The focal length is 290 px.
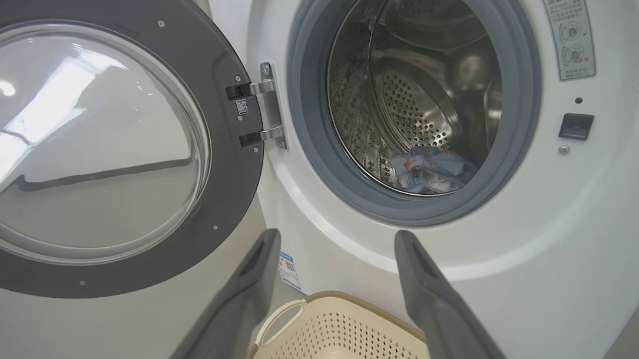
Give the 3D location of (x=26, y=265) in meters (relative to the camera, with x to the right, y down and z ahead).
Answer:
(-0.400, 0.115, 0.375)

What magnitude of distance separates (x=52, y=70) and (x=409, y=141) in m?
0.663

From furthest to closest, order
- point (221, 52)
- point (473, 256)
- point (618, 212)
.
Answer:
point (221, 52) > point (473, 256) > point (618, 212)

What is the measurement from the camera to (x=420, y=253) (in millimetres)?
89

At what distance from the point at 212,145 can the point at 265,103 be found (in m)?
0.110

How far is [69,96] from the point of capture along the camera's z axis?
0.353 metres

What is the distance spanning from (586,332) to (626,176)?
0.607 feet

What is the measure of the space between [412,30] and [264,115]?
15.81 inches

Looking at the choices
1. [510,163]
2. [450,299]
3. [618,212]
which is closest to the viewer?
[450,299]

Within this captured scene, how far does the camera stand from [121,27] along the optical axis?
373mm

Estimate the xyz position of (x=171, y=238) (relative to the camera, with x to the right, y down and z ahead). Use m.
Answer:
(-0.241, 0.097, 0.465)

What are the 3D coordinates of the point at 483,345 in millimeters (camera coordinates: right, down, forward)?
(36, 37, 58)

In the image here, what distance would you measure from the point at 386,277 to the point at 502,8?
1.228 feet

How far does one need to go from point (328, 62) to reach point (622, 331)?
510mm

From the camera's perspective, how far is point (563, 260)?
0.900ft

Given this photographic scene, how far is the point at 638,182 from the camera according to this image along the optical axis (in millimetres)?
218

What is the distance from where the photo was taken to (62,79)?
34.7 cm

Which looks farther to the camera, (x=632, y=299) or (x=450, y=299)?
(x=632, y=299)

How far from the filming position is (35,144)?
0.349 metres

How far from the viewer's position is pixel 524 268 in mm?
304

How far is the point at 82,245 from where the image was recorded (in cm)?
41.4

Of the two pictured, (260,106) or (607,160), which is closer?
(607,160)
